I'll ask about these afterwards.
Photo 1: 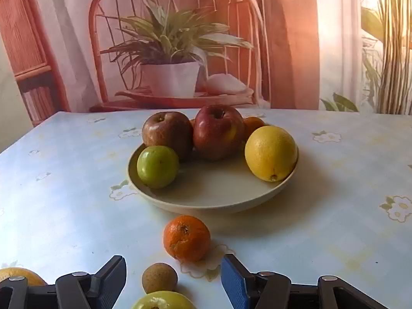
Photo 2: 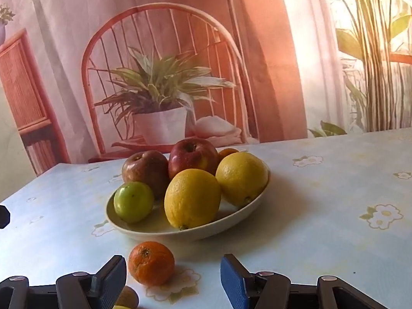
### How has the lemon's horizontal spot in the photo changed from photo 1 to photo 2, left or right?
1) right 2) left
2)

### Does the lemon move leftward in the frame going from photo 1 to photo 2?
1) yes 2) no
1)

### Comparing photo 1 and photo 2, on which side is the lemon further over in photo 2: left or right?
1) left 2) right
1)

